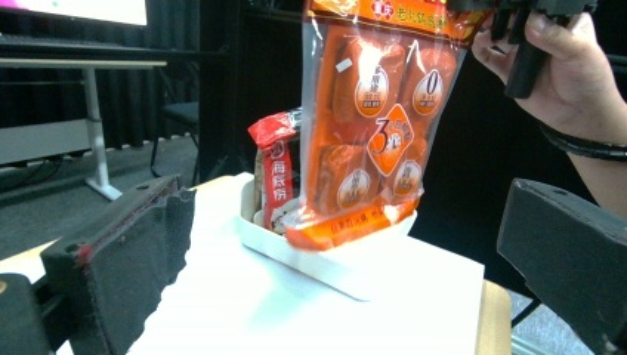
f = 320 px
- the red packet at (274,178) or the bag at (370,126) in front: the bag
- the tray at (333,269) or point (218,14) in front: the tray at (333,269)
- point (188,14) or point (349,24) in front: point (349,24)
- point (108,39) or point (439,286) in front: point (439,286)
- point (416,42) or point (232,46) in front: point (416,42)
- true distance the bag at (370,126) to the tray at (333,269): 217 millimeters
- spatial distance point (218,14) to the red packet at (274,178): 1242 millimeters
